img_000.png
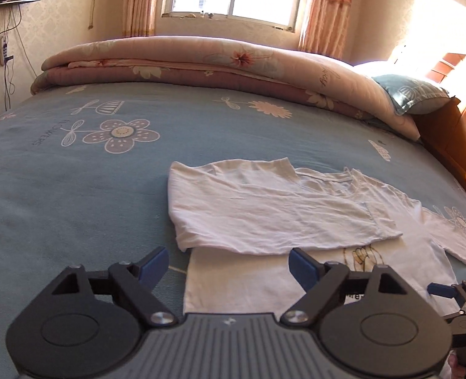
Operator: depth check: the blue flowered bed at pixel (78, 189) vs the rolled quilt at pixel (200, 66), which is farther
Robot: The rolled quilt
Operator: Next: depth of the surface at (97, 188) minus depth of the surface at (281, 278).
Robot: 0.065 m
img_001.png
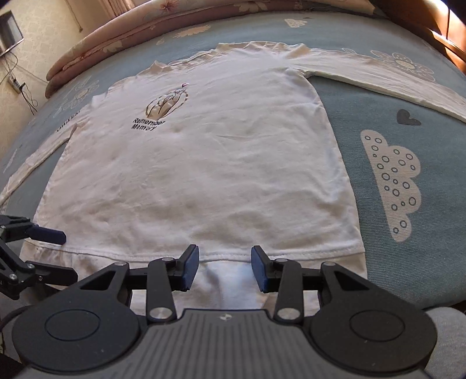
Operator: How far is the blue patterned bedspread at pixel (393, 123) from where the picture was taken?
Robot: 0.203 m
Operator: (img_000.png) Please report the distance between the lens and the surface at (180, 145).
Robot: 0.438 m
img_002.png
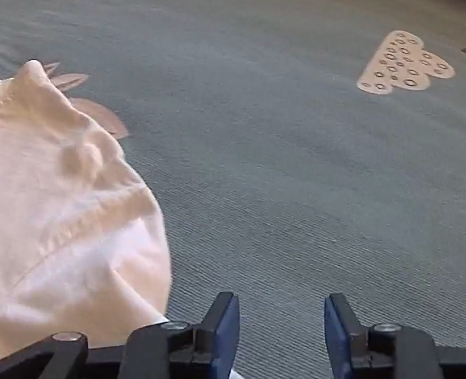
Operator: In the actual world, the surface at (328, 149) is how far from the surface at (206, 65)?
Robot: 0.120 m
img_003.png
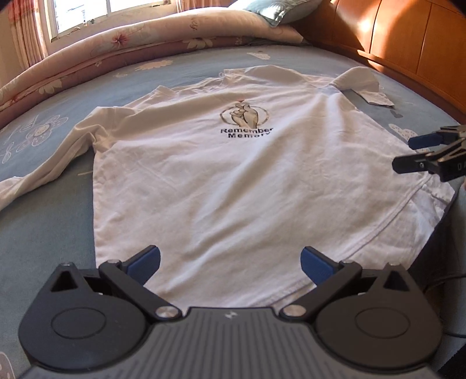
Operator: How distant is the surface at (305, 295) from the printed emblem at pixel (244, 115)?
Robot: 0.309 m
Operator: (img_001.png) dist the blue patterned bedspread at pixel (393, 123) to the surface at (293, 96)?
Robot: 0.141 m
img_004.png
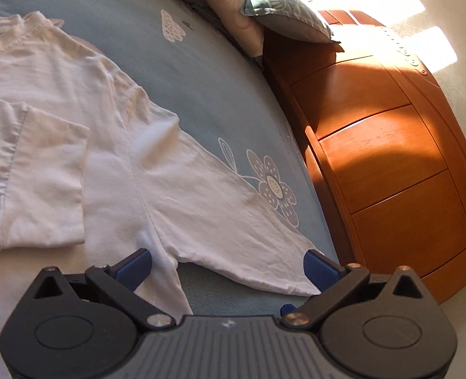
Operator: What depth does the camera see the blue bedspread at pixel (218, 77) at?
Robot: 0.428 m
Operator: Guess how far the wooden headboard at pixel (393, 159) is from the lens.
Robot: 0.584 m
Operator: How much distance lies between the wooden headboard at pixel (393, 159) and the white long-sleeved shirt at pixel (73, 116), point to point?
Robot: 0.752 m
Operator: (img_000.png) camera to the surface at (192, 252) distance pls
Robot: 0.243 m
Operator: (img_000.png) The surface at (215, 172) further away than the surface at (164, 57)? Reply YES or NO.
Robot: NO
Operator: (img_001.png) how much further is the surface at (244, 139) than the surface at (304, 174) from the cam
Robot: 0.044 m
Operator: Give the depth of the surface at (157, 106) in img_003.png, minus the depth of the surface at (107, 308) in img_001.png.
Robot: 0.276 m
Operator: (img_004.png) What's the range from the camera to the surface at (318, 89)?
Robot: 0.741 m
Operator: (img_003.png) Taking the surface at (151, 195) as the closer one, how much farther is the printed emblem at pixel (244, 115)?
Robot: 0.114 m
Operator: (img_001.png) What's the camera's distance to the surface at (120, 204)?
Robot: 0.236 m
